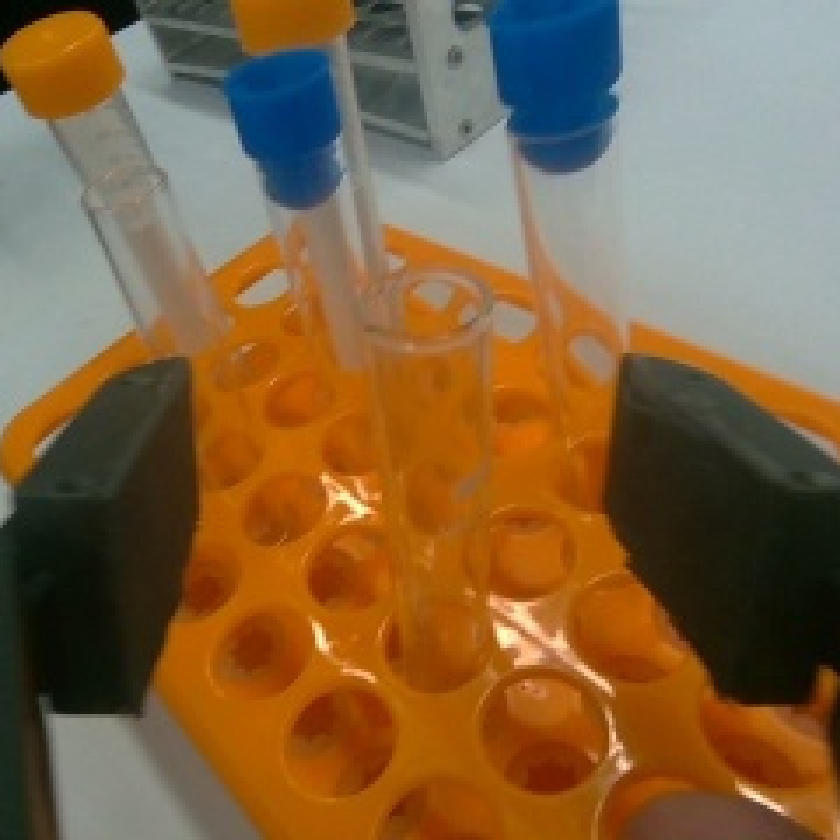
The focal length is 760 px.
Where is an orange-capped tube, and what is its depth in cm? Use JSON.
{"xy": [57, 57], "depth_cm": 13.7}
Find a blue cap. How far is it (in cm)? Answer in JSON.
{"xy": [281, 89], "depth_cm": 10.6}
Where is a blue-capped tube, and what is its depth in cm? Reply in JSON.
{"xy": [554, 36], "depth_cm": 8.8}
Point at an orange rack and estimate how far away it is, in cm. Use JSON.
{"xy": [589, 726], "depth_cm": 11.7}
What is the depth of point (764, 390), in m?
0.145
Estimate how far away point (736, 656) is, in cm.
7.5
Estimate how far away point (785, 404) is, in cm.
14.2
